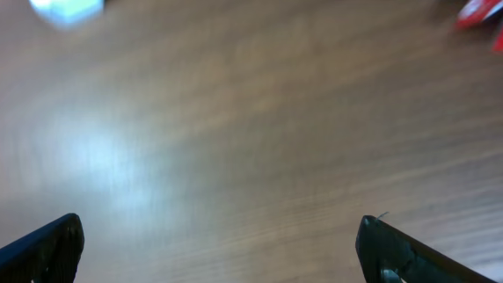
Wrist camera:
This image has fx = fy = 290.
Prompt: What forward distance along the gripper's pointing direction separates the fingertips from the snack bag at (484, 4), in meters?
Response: 0.239 m from the fingertips.

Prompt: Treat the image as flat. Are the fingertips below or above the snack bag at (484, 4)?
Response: The fingertips appear below the snack bag at (484, 4) in the image.

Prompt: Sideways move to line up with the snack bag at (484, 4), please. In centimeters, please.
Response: I'd say 26.5 cm right.

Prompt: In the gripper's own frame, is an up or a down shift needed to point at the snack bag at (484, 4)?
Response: The gripper should go up.

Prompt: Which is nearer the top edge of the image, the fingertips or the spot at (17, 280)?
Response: The fingertips are closer to the top edge than the spot at (17, 280).

